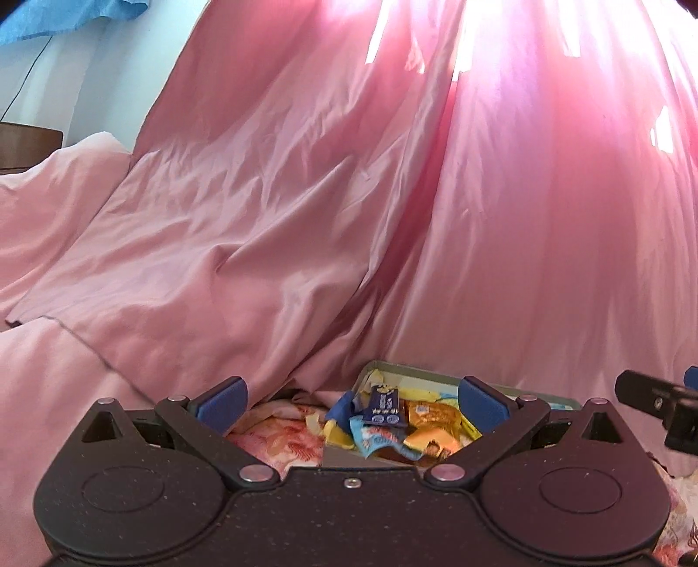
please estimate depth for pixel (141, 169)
Somewhere near 47.1 centimeters.
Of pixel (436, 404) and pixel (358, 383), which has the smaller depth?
Pixel (436, 404) sits closer.
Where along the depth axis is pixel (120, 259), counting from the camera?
Roughly 34.3 centimeters from the viewpoint.
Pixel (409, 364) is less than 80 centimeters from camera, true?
yes
